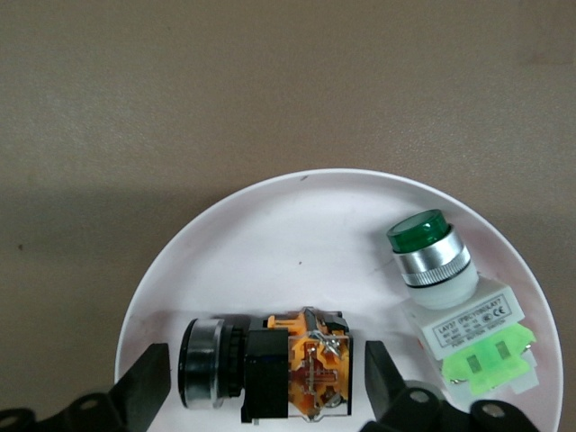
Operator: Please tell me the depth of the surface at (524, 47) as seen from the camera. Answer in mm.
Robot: Its depth is about 148 millimetres.
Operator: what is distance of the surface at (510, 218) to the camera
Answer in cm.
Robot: It's about 15.6 centimetres away.
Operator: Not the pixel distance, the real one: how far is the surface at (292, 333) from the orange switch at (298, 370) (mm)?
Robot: Just about 14 millimetres.
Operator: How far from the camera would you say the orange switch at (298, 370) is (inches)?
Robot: It's about 5.3 inches away.
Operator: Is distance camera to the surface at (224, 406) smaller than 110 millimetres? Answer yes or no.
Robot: no
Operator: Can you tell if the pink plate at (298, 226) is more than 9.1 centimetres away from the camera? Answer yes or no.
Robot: yes
